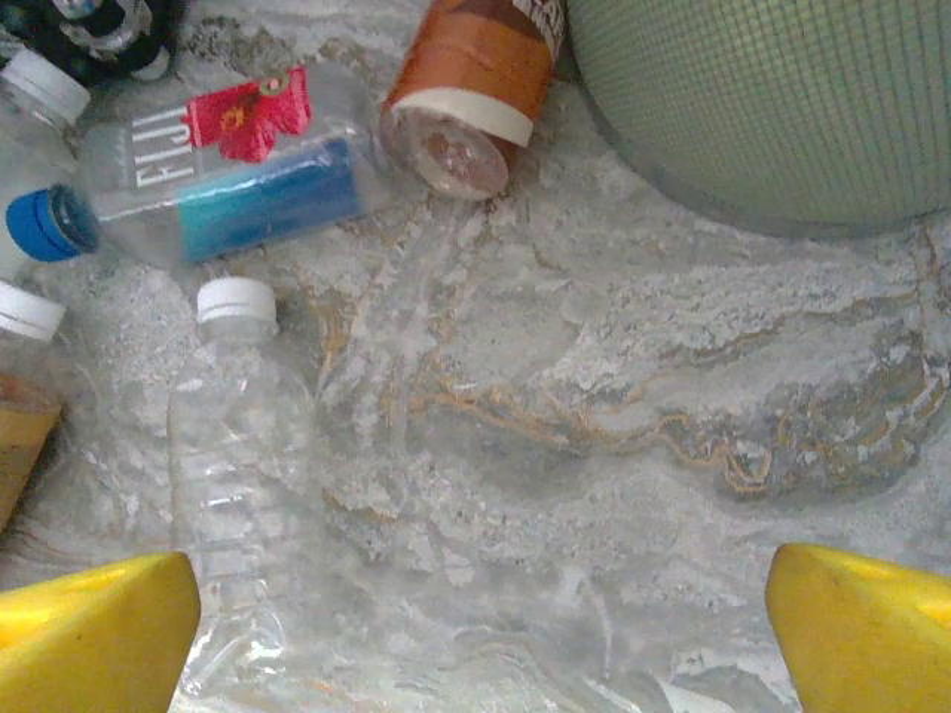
**Which should a helper touch first if told to work through the objects from left to right in this photo, the white cap near 229,296 or the orange-brown bottle near 467,95?**
the white cap

**Placing cropped thumbnails of the white cap near 229,296 and the orange-brown bottle near 467,95 side by side in their original left-to-right order, which would be at the left end, the white cap near 229,296 or the orange-brown bottle near 467,95?**
the white cap

